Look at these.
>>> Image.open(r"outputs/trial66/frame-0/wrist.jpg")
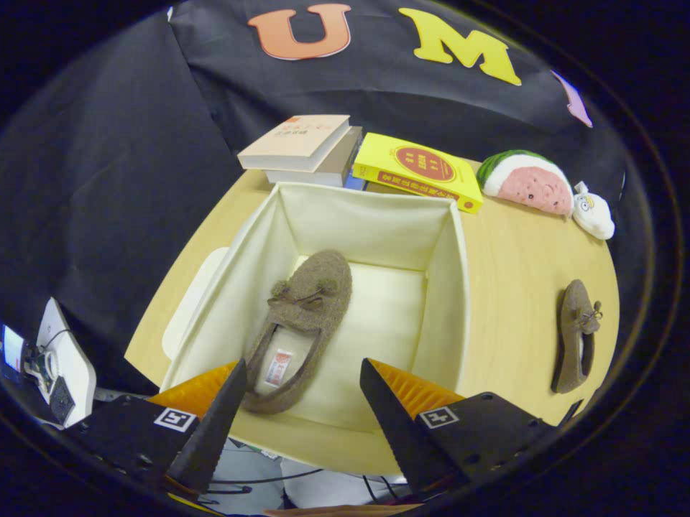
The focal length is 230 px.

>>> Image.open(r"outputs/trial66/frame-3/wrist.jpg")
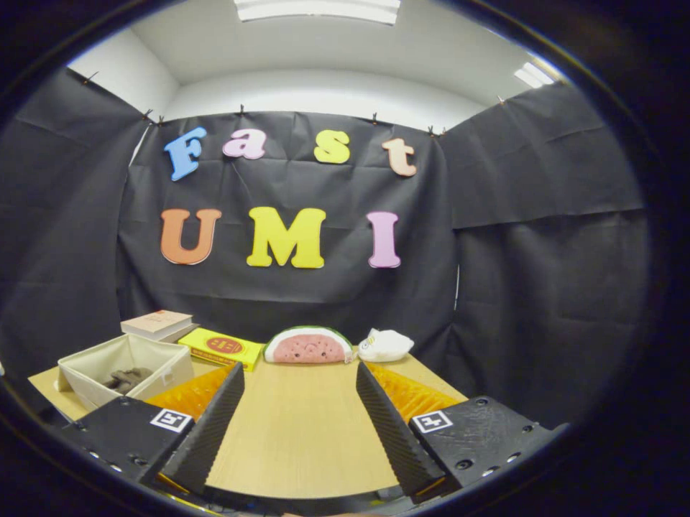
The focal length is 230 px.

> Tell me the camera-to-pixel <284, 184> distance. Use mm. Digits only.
1064
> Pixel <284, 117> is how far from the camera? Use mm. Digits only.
1095
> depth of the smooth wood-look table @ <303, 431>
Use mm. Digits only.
339
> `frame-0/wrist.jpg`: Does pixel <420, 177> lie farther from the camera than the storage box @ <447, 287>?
Yes
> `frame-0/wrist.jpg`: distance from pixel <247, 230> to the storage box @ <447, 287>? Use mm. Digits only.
192
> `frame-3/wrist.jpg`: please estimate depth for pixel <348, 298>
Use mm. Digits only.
1075
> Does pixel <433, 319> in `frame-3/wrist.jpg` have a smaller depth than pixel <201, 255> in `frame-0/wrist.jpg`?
No
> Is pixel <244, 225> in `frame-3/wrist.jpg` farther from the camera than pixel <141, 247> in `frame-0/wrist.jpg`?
Yes
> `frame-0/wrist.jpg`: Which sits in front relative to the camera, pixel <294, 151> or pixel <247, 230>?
pixel <247, 230>
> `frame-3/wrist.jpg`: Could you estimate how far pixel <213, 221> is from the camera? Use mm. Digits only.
977
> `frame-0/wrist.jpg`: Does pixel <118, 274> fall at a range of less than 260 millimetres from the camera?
No
